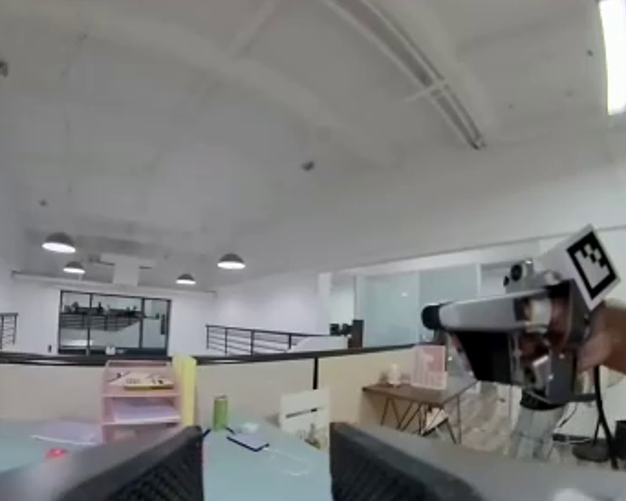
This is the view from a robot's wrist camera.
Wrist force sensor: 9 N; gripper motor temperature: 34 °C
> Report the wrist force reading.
9 N
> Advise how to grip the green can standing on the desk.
Gently around its sides, keeping it upright
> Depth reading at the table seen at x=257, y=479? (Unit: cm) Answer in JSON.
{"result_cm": 60}
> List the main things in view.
Pink shelf organizer, green can, desk, wooden side table, pendant lamps, railing, handheld device with a square marker
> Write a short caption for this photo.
A gripper's view of a bright office workspace
